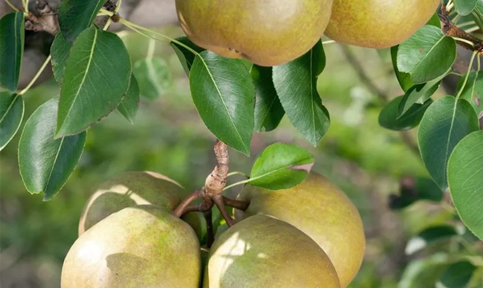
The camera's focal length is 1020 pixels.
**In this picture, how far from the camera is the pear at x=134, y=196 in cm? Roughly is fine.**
66 cm

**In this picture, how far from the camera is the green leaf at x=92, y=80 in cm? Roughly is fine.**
51 cm

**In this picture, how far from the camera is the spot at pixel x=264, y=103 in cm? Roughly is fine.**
65 cm

